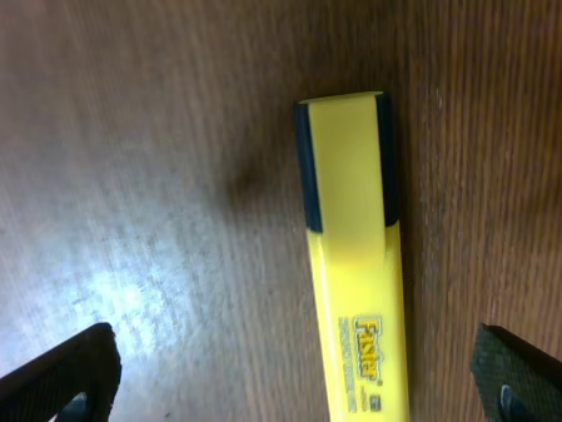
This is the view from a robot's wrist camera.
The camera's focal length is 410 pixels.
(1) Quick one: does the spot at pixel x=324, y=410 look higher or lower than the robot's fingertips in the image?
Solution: lower
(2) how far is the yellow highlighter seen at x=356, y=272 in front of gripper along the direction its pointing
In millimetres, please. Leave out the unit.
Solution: 20
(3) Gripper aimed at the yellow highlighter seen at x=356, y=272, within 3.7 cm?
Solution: yes
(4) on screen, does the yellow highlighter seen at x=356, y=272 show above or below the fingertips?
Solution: above
